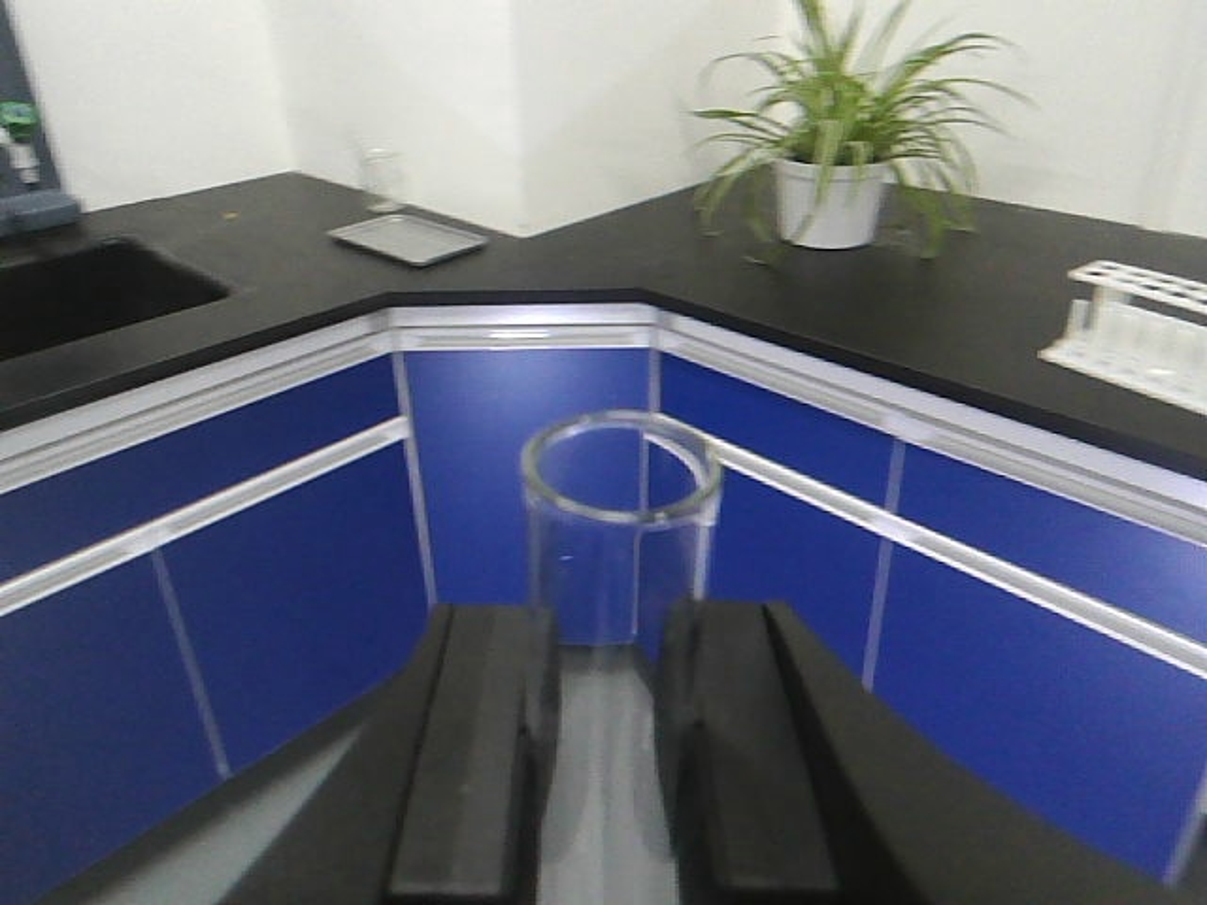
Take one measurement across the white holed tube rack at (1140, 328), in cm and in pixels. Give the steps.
Actual size ≈ 12.4 cm
Edge pixels: (1122, 385), (1159, 274)
Apparent size = √((1159 − 1122)² + (385 − 274)²) = 117 px
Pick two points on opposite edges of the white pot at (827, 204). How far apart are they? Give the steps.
Actual size ≈ 14.7 cm
Edge pixels: (780, 203), (879, 207)
Apparent size = √((879 − 780)² + (207 − 203)²) = 99 px
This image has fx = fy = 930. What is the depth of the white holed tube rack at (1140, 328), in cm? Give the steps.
Depth = focal length × actual size ÷ apparent size = 930 × 12.4 ÷ 117 = 98.6 cm
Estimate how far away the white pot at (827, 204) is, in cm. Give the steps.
Depth = focal length × actual size ÷ apparent size = 930 × 14.7 ÷ 99 = 138.1 cm
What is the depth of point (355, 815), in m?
0.08
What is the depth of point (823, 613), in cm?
130.2
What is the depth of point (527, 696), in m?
0.10
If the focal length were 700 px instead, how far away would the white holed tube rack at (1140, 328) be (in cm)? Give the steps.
Depth = focal length × actual size ÷ apparent size = 700 × 12.4 ÷ 117 = 74.2 cm
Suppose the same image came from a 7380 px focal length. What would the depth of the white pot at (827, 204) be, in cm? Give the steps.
Depth = focal length × actual size ÷ apparent size = 7380 × 14.7 ÷ 99 = 1095.8 cm
